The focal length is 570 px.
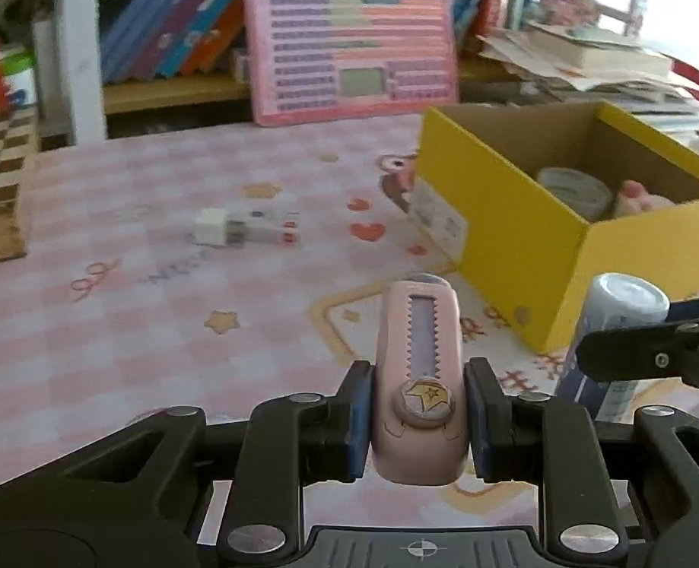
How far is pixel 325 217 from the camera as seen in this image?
1.808 ft

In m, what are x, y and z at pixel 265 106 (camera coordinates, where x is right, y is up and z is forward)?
(-0.113, 0.226, 0.705)

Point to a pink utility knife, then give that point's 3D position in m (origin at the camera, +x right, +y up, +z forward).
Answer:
[420,373], at (0.015, -0.020, 0.123)

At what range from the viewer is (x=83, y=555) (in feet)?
0.191

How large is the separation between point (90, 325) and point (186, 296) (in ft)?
0.269

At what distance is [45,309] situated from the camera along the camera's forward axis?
41.3cm

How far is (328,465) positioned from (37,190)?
58.5 centimetres

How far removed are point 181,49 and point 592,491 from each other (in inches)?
30.66

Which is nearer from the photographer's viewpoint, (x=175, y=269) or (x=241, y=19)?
(x=175, y=269)

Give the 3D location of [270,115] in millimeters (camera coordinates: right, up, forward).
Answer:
(-106, 216, 711)

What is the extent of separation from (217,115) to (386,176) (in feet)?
0.958

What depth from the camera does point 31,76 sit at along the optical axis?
0.630 meters

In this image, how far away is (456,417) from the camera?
0.116 m

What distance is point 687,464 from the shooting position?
69mm

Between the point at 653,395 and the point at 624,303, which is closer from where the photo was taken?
the point at 624,303

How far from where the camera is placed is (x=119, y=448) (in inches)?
3.39

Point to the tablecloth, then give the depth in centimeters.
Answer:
(81,320), 40.9 centimeters

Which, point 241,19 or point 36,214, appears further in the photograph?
point 241,19

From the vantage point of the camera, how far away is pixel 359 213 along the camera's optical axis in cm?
56.3
